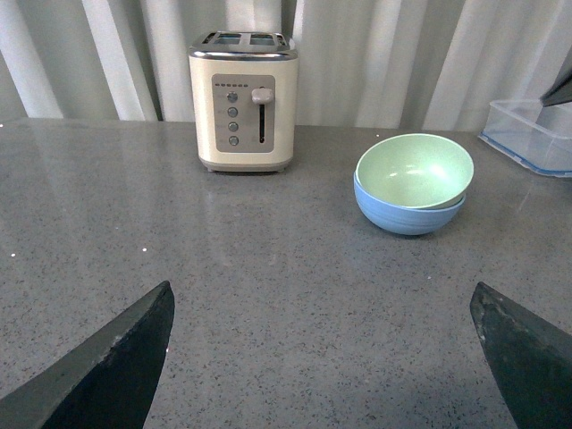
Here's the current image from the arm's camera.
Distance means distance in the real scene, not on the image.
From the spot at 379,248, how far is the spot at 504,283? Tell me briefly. 13.4 cm
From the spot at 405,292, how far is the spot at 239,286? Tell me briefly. 16.7 cm
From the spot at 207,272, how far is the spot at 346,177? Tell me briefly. 29.4 cm
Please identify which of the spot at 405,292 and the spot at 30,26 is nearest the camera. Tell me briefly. Going with the spot at 405,292.
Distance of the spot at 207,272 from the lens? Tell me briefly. Roughly 37.1 cm.
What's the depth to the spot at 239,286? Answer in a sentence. It's roughly 35.5 cm from the lens.
